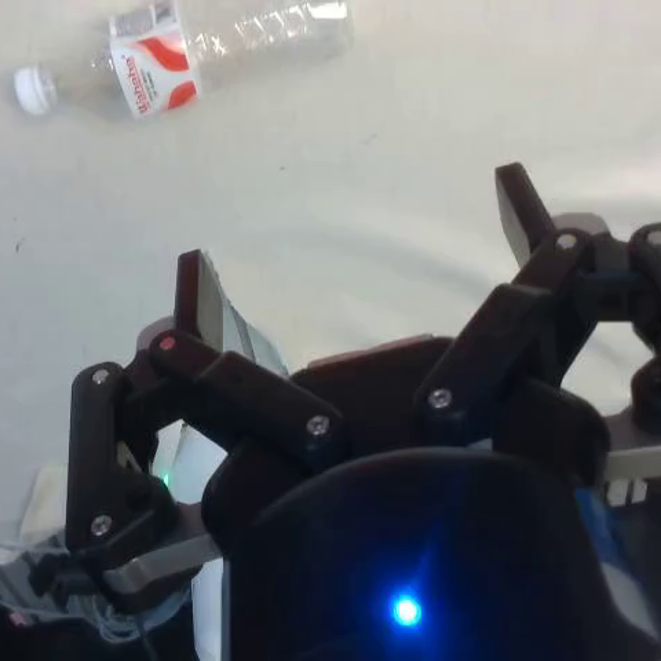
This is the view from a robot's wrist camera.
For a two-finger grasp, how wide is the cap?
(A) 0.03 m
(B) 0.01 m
A
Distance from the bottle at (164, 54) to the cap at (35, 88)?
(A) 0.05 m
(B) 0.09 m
B
